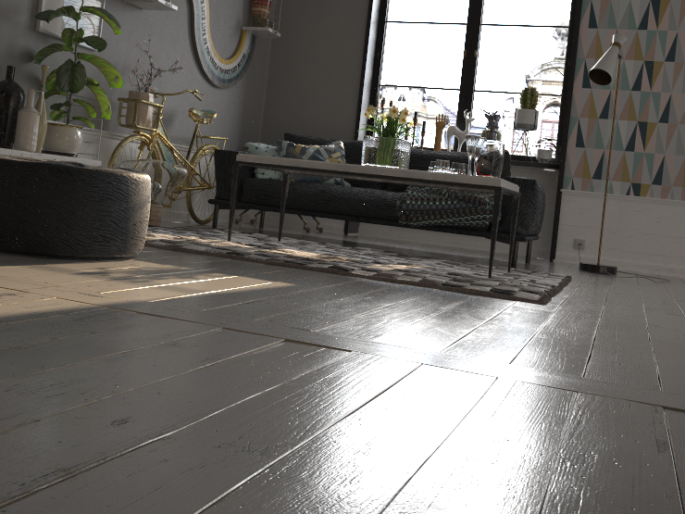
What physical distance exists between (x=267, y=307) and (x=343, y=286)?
791 mm

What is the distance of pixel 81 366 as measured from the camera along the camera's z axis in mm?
1398

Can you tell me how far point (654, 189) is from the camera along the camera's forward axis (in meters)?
6.51

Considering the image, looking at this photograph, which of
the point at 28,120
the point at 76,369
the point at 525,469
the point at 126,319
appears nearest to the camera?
the point at 525,469

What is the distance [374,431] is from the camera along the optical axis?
1.22 meters

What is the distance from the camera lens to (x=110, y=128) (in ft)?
17.7

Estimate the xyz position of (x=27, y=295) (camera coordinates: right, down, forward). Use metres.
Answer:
(-0.79, 0.10, 2.04)

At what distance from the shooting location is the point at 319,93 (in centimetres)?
739

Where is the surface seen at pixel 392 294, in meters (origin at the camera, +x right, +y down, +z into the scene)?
(0.18, 0.13, 3.02)

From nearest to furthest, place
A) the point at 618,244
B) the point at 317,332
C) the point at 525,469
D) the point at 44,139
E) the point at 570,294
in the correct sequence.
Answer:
the point at 525,469
the point at 317,332
the point at 570,294
the point at 44,139
the point at 618,244

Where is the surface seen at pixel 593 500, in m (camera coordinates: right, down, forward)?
(0.30, 0.29, 1.02)

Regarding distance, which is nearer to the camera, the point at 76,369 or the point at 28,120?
the point at 76,369

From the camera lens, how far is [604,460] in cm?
120

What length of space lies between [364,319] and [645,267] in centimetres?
483

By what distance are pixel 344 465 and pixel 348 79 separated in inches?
257

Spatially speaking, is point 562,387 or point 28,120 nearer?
point 562,387

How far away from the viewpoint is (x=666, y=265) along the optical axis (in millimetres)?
6500

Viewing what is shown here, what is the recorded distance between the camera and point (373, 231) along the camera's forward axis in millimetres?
7550

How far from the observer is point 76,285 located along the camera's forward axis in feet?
7.60

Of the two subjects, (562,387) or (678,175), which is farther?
(678,175)

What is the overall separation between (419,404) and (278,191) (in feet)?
14.4

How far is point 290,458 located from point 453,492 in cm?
20

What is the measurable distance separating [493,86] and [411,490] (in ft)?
125
